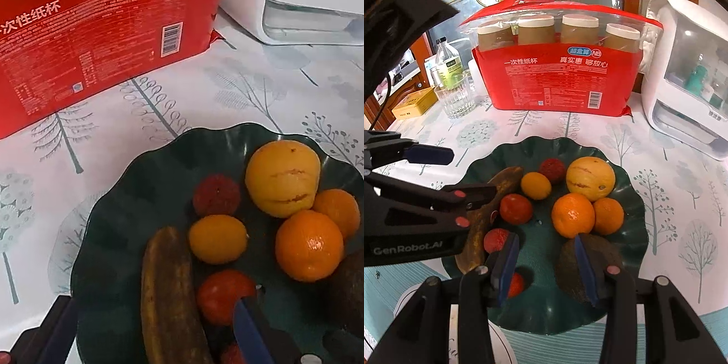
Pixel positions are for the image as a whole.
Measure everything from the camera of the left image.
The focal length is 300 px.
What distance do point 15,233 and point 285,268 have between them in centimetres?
19.5

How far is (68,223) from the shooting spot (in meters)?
0.207

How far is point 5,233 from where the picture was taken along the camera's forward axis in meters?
0.200

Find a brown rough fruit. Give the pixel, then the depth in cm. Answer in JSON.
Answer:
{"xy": [361, 300], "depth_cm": 13.6}

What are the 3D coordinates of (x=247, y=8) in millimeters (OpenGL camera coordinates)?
(79, 201, -295)

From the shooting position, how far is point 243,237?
177 mm

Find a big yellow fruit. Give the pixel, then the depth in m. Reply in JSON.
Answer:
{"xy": [282, 179], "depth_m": 0.177}

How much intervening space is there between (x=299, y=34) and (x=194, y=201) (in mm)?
291

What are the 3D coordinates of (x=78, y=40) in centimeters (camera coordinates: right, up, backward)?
(-7.8, 11.6, -20.9)

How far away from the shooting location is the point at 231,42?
0.333 meters

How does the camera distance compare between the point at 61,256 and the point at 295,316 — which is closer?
the point at 295,316

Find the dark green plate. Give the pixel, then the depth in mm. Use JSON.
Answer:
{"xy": [105, 208], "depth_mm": 186}

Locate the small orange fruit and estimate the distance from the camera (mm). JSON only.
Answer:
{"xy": [217, 239], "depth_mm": 172}

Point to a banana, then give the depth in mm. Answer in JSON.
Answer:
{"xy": [182, 348], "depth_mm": 137}

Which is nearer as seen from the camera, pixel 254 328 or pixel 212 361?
pixel 254 328

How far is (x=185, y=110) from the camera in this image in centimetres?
26.8

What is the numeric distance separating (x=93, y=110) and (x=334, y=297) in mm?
248

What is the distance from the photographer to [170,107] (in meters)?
0.269

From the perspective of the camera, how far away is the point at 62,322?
0.302 ft

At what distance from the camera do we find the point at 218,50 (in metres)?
0.322

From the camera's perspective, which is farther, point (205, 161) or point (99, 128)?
point (99, 128)

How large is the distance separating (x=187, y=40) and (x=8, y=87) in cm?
17.7
